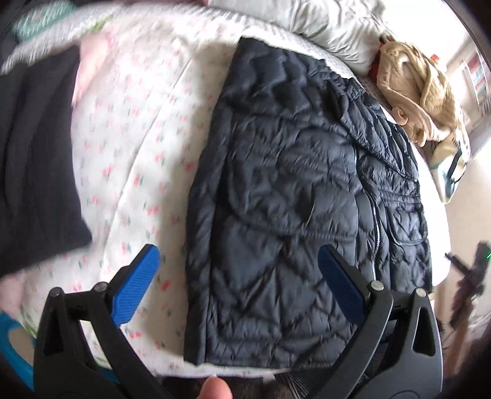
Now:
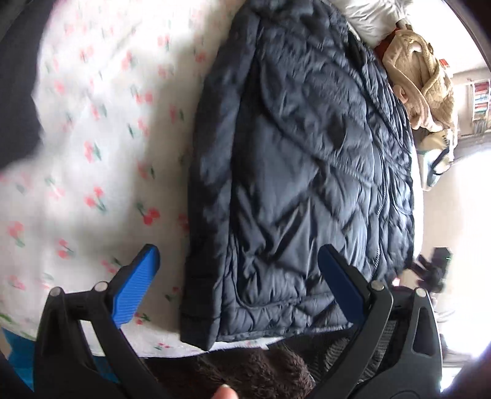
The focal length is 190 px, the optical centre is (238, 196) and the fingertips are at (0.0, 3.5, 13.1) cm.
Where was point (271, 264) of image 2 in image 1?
[244, 314]
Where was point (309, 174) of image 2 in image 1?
[272, 251]
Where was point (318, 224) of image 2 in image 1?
[282, 287]
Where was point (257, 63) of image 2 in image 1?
[226, 168]
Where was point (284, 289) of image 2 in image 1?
[256, 332]
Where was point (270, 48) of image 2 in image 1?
[241, 143]
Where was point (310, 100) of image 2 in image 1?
[277, 185]
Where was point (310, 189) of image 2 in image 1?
[275, 261]
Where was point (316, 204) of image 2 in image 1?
[281, 271]
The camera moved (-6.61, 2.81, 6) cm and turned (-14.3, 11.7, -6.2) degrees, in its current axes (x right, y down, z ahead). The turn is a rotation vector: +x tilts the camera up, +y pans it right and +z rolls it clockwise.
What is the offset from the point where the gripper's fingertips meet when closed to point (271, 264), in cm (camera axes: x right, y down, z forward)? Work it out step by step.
Match in image 1: (244, 314)
Lens distortion: large, but it has little effect on this depth
With the camera's turn undone = (244, 314) rotated by (14.3, -11.7, 6.2) degrees = (197, 256)
Parallax in x = 197 - 271 = -74 px
Pixels from centre = 197 - 238 = -41 px
Depth = (focal length * move right - pixels from centre * move ahead) / parallax = (190 * (-6.61) - (-41) * 6) / (-74) = (-1255.9 - (-246)) / (-74) = -1009.9 / (-74) = 13.6 cm
Right of the camera: about 2.5 cm
Down from the camera: about 5.2 cm
From the fingertips = (right, down, depth) - fingertips = (2.5, 5.2, 13.6) - (0.0, 3.5, 13.1) = (2.5, 1.7, 0.5) cm
Between the fingers? maybe
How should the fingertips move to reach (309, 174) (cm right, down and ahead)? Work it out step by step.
Match in image 1: (272, 251)
Lens distortion: small
With the camera's turn undone = (272, 251) rotated by (14.3, -11.7, 6.2) degrees = (229, 203)
Parallax in x = 229 - 309 = -80 px
Pixels from centre = 229 - 238 = -9 px
Depth = (focal length * move right - pixels from centre * move ahead) / parallax = (190 * (-6.61) - (-9) * 6) / (-80) = (-1255.9 - (-54)) / (-80) = -1201.9 / (-80) = 15.0 cm
Right of the camera: about 5.9 cm
Down from the camera: about -1.9 cm
From the fingertips = (right, down, depth) - fingertips = (5.9, -1.9, 15.0) - (0.0, 3.5, 13.1) = (5.9, -5.4, 1.9) cm
Between the fingers? no
